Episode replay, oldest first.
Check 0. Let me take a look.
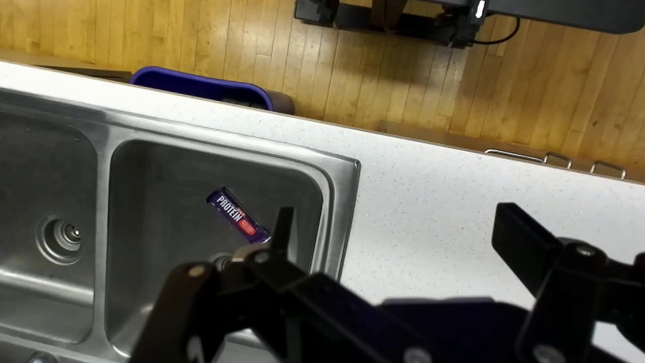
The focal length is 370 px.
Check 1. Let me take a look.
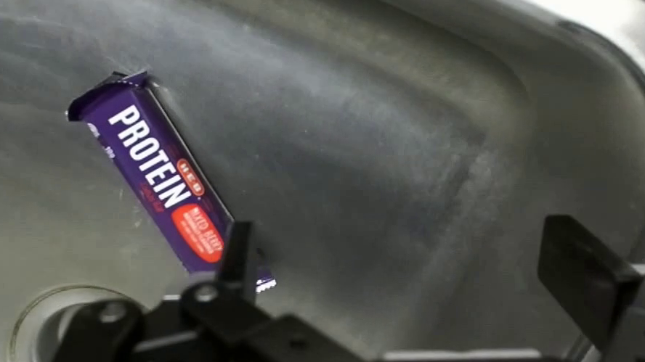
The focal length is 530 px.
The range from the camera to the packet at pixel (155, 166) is 28.0 cm.
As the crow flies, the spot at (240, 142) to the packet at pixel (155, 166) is 4.8 cm.
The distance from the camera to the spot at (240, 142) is 29.5 cm.
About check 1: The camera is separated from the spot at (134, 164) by 28.1 cm.
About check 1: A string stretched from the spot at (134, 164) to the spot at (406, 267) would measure 16.5 cm.
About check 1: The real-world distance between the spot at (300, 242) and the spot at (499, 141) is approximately 12.4 cm.
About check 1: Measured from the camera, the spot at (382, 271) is 31.4 cm away.
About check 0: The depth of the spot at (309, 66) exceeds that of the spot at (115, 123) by 78.7 cm.
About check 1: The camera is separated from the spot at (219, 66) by 28.2 cm.
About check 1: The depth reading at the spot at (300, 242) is 31.1 cm.
